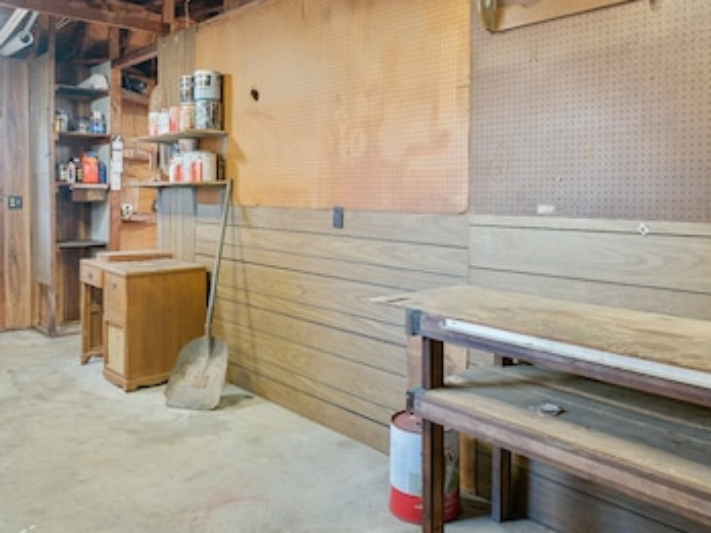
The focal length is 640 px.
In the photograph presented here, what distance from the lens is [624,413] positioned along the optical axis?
6.25 feet

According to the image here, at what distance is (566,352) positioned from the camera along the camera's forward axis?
5.77ft

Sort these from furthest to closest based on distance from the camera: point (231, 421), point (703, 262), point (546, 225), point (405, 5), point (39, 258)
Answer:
point (39, 258), point (231, 421), point (405, 5), point (546, 225), point (703, 262)

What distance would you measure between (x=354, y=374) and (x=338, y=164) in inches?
42.1

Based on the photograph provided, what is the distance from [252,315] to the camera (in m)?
4.00

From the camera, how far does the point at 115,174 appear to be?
551 centimetres

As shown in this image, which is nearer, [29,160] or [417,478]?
[417,478]

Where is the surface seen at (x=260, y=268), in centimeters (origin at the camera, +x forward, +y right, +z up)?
(389, -57, 0)

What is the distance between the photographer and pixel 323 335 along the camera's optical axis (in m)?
3.47

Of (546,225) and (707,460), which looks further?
(546,225)

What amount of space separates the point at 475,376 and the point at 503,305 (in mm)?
291

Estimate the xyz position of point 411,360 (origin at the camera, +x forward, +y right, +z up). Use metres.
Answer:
(2.24, 0.19, -0.31)

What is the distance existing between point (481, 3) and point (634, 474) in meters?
1.80

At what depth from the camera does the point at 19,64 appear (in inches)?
230

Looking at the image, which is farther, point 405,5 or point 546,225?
point 405,5

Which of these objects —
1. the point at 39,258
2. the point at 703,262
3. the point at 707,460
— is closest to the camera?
the point at 707,460

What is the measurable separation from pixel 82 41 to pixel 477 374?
523 centimetres

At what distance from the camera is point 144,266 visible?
4.29m

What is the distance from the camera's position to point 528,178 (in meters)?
2.45

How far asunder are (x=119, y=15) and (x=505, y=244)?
358cm

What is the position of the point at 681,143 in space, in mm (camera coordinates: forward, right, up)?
(2007, 1036, 392)

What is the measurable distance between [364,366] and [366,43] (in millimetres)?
1594

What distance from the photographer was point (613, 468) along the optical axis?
1664 mm
